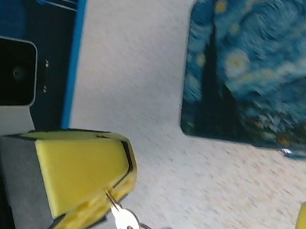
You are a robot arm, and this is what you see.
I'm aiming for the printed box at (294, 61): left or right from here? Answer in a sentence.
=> Relative to the end effector, the printed box at (294, 61) falls on the right.
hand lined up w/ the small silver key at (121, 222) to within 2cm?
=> No.
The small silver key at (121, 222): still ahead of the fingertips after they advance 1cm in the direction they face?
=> Yes.
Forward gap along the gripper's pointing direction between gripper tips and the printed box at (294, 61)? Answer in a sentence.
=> The along-axis distance from the fingertips to the printed box at (294, 61) works out to 4.8in.
